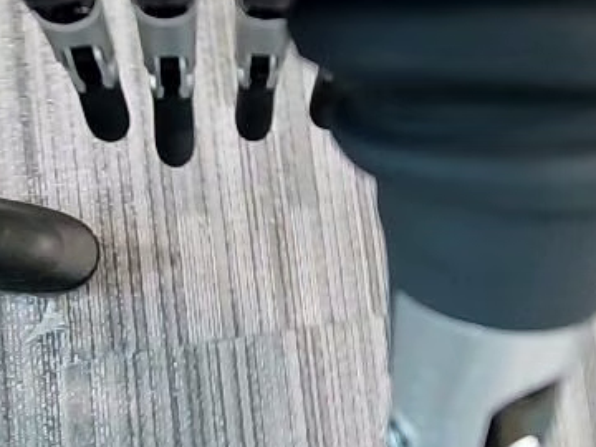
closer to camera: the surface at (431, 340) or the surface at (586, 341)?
That's the surface at (431, 340).
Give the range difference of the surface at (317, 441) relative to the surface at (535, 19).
39.3 centimeters.
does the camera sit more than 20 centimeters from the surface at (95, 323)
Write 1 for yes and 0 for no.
1
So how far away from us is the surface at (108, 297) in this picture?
Around 37.9 centimeters.
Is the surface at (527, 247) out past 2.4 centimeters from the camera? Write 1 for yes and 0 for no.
1
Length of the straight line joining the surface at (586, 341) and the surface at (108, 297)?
About 52.2 centimeters, straight-line.
